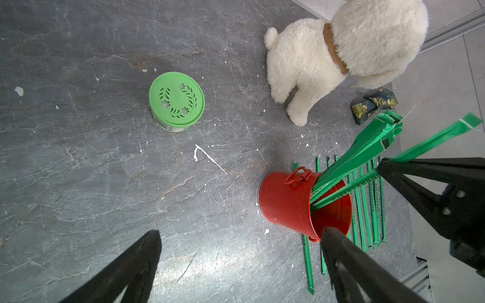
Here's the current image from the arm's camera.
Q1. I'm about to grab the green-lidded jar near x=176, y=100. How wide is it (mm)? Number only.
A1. 71

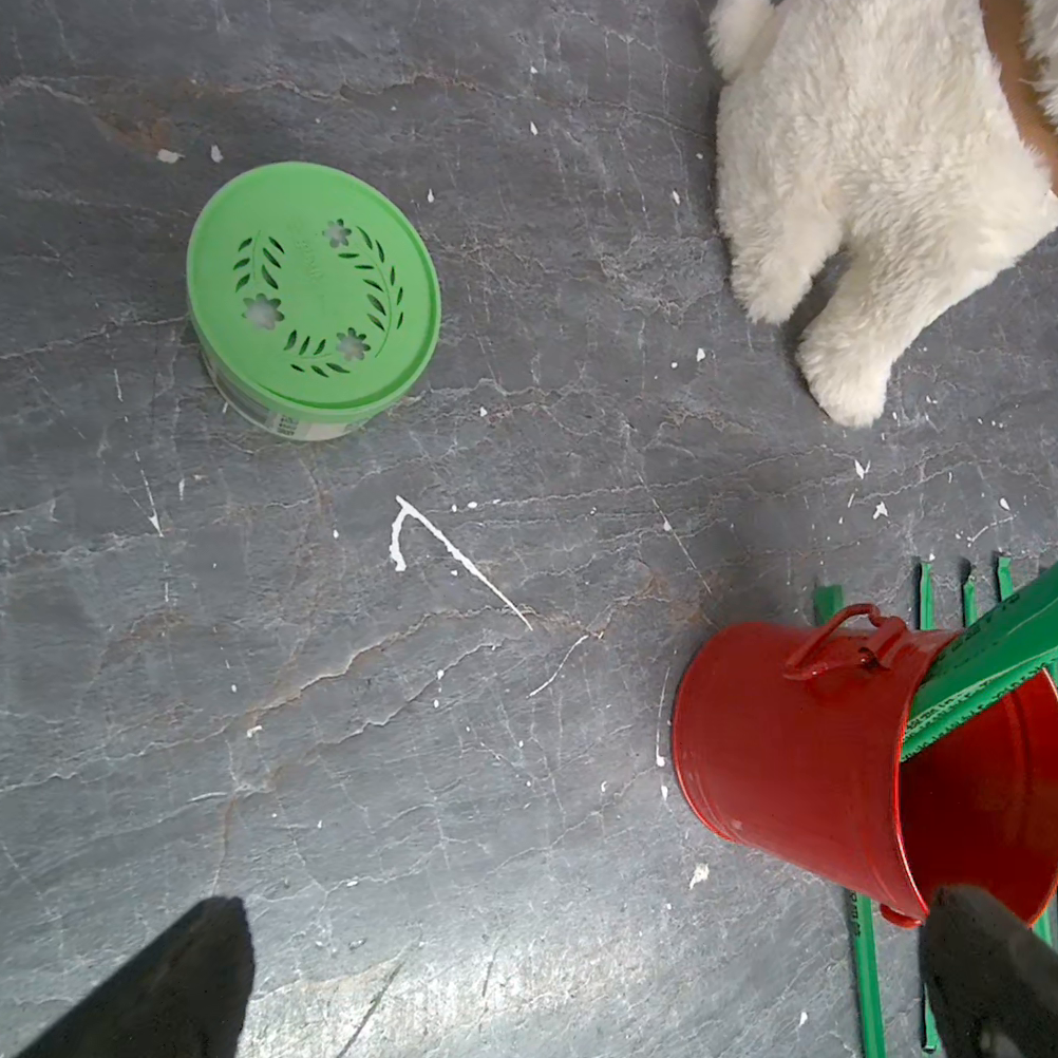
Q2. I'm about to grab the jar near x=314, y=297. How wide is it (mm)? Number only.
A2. 70

